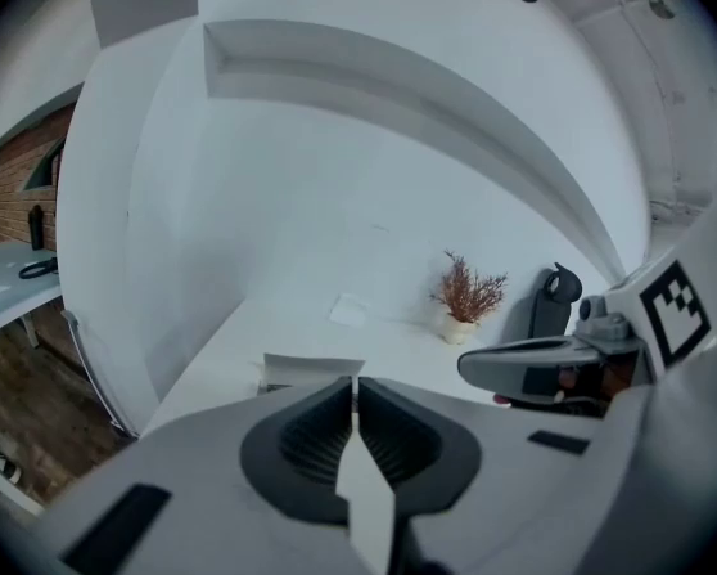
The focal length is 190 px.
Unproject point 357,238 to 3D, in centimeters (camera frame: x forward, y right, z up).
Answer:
(53.7, -0.2, 13.8)

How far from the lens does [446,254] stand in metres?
0.61

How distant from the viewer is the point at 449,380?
39.4 cm

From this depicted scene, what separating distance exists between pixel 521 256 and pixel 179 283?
126.7 cm

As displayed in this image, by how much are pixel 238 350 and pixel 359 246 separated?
396 millimetres

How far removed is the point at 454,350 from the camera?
1.754 feet

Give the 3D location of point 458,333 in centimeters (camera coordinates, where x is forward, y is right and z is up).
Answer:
(55.3, 30.7, -14.4)

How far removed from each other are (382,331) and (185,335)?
64.9 centimetres

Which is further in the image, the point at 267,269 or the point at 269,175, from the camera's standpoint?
the point at 267,269

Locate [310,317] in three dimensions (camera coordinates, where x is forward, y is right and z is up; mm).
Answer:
(527, -134, -83)

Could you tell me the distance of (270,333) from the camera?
404 millimetres

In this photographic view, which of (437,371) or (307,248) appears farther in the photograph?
(307,248)

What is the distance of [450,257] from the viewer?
2.015ft

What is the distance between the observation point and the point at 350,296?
0.59m

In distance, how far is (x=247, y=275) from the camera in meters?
0.51

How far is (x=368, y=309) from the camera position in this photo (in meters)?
0.61

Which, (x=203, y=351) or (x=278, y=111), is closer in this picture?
(x=203, y=351)

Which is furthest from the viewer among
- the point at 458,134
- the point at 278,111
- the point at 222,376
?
the point at 458,134

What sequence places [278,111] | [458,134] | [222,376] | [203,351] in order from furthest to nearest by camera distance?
1. [458,134]
2. [278,111]
3. [203,351]
4. [222,376]

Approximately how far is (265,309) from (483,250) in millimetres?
754

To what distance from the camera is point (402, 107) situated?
435mm

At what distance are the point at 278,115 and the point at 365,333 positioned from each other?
0.64 m

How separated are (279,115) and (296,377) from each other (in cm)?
61.4
